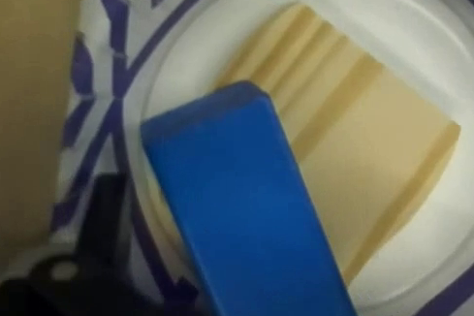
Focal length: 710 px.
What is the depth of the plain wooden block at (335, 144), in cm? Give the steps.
Physical span ≈ 6.7 cm
Opposite edges: (236, 55), (413, 215)
Span in the image = √((413 - 236)² + (215 - 55)²) = 239 px
Depth = focal length · physical span / span in the image = 710 · 6.7 / 239 = 19.9 cm
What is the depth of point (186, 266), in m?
0.192
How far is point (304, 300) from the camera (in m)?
0.168
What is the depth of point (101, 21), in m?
0.155
